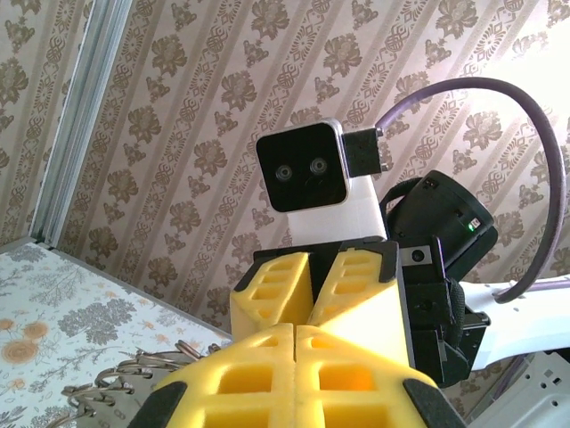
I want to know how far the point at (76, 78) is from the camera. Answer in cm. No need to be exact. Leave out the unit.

62

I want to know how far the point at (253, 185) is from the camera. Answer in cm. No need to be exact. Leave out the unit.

67

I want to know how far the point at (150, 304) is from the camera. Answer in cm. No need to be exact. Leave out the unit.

66

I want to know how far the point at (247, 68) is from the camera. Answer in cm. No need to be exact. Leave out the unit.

62

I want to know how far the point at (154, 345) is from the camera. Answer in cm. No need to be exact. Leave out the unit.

58

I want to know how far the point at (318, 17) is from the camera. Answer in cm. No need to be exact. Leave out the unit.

59

